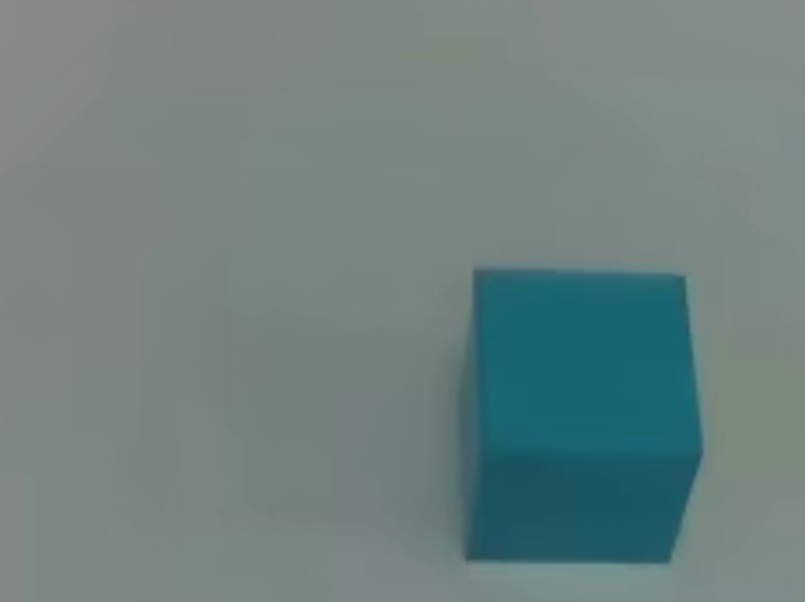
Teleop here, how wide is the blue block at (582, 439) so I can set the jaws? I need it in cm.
4.1 cm or so.
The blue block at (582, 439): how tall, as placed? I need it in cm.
I'd say 4.0 cm.
